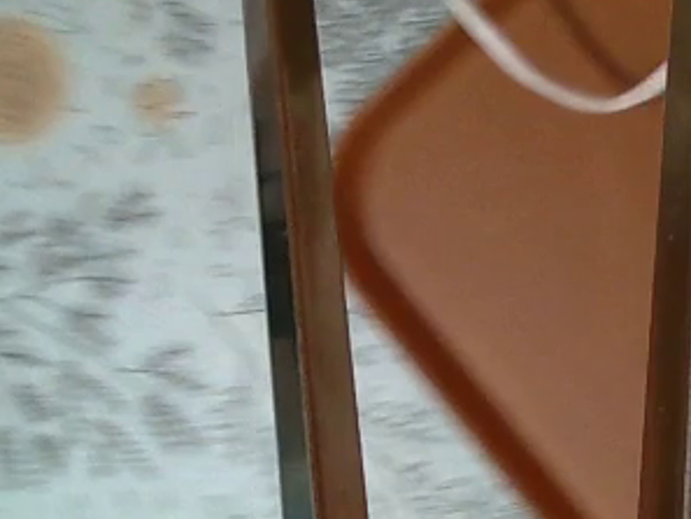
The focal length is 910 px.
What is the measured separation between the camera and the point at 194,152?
0.916ft

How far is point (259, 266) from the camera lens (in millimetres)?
271

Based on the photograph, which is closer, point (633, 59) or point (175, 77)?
point (633, 59)

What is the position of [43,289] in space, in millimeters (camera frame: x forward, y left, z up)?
(297, 92, -9)

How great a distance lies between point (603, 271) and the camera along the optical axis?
230 millimetres

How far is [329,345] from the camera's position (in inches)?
3.55

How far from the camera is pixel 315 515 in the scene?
8.3cm

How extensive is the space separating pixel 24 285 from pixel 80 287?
0.79 inches

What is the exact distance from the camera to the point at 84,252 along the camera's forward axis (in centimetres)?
29.2

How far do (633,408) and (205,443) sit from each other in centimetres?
12.6

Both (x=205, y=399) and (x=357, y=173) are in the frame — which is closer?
(x=357, y=173)

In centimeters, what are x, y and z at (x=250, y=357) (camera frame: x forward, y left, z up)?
(27.1, 2.7, -2.9)

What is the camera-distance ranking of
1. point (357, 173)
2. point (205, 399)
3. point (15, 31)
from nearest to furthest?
1. point (357, 173)
2. point (205, 399)
3. point (15, 31)

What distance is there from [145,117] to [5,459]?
116mm

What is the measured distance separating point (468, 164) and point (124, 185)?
0.11m

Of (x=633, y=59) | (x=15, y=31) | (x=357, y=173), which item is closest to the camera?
(x=633, y=59)

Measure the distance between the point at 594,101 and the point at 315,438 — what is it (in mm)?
171

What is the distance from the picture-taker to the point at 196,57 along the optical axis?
11.00 inches

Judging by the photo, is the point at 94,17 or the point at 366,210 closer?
the point at 366,210

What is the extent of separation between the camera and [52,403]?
296mm

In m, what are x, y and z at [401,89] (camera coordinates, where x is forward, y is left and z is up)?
(0.249, -0.016, 0.046)

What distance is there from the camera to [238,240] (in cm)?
27.3

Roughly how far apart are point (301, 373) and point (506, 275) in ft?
0.52
